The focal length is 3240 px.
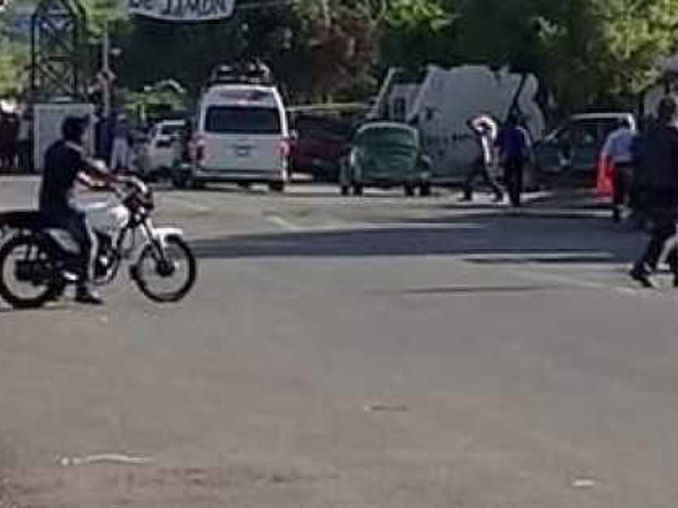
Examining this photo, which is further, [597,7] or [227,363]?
[597,7]

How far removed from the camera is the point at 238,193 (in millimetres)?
62817

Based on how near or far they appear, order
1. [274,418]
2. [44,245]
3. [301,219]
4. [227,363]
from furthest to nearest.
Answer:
[301,219] > [44,245] > [227,363] > [274,418]

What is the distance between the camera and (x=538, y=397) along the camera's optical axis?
1968cm

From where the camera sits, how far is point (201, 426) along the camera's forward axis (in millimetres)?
18189

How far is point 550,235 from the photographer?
150 ft

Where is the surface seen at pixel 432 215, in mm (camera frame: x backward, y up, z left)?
(-52460, 613, -1514)

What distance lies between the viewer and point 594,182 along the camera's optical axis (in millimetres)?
65649

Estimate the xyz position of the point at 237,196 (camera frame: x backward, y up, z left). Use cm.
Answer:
(-6075, 108, 191)

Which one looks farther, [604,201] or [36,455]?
[604,201]

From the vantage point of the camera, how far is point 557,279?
33077 mm

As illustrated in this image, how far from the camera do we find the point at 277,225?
4735 cm

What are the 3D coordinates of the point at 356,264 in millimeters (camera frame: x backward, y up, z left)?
(-36275, -118, -199)

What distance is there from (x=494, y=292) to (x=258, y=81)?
45571 millimetres

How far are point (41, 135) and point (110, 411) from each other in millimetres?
54008

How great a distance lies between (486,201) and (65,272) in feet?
108

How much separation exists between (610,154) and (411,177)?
500 inches

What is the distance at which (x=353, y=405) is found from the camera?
19.4 meters

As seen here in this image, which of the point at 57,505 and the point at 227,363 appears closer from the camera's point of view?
the point at 57,505

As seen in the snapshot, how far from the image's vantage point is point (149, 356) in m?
23.1

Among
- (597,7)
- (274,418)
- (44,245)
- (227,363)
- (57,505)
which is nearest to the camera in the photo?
(57,505)

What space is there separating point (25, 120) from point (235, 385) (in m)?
58.8

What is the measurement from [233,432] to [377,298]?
39.6ft
